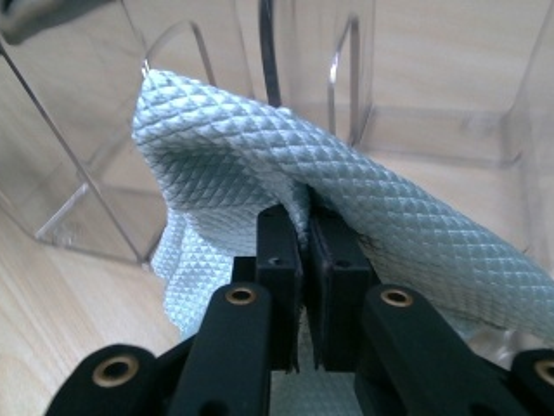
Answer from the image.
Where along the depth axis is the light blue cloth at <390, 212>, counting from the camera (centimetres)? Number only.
8.7
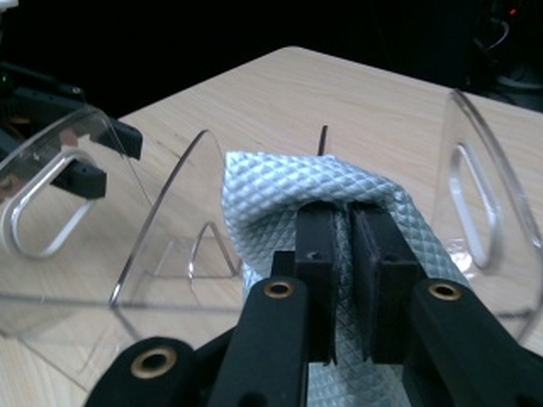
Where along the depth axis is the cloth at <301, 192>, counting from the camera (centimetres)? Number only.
9.4
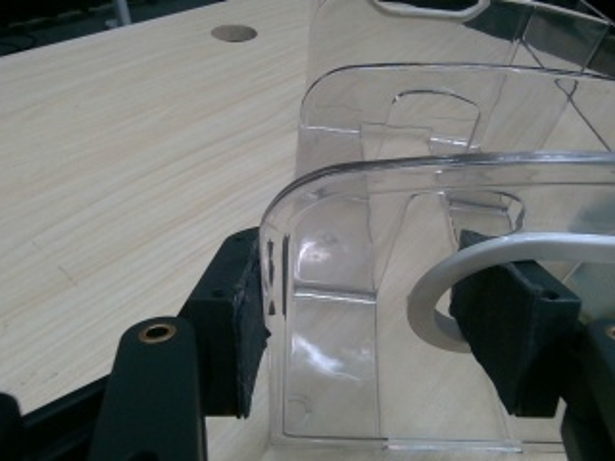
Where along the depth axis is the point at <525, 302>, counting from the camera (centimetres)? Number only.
7.0
